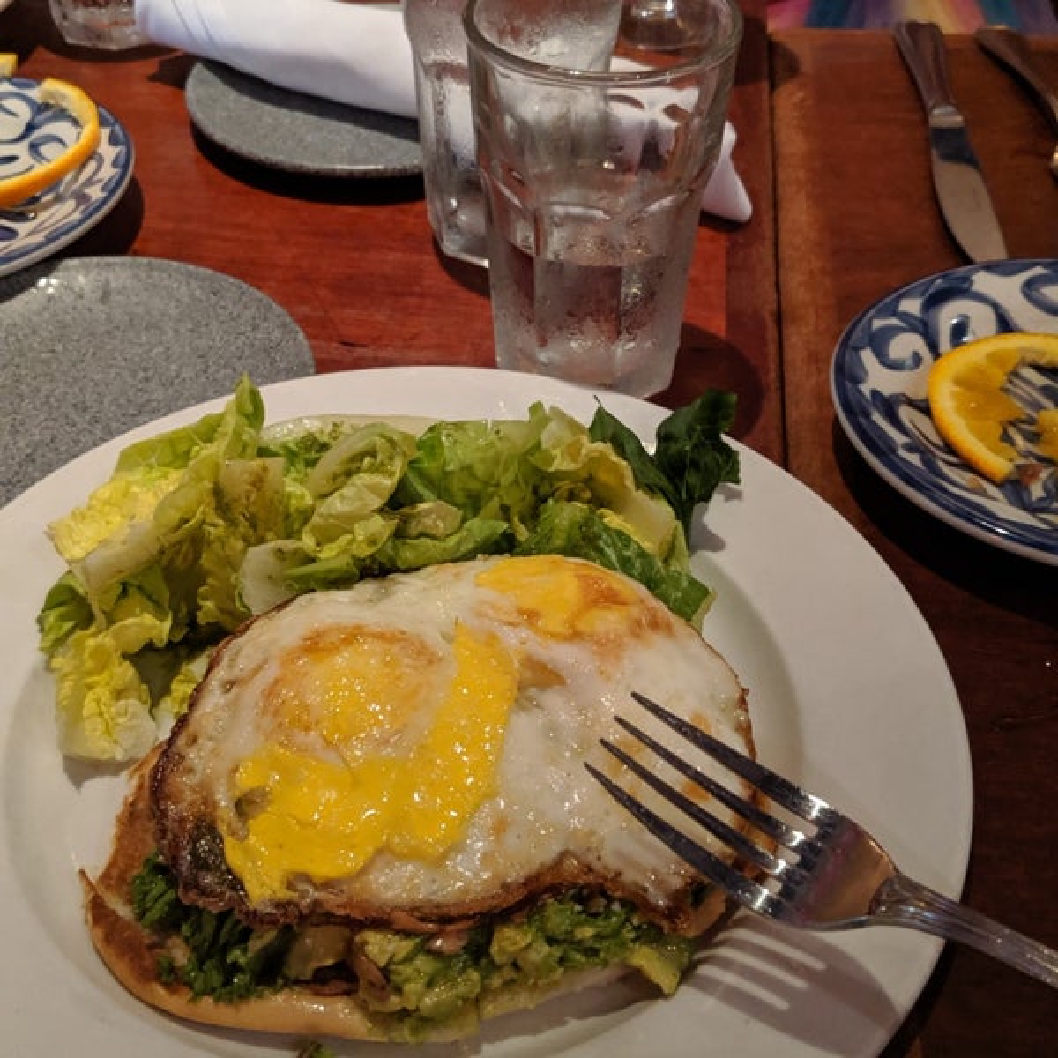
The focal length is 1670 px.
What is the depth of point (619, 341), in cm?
63.4
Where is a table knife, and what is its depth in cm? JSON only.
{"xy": [951, 147], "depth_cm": 76.6}
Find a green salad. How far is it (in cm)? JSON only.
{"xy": [339, 533], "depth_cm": 54.0}
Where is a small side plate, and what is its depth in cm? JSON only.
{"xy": [901, 401], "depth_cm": 61.5}
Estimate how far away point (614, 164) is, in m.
0.606
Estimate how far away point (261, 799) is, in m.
0.453
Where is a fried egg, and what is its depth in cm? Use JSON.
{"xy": [434, 746], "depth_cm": 45.6}
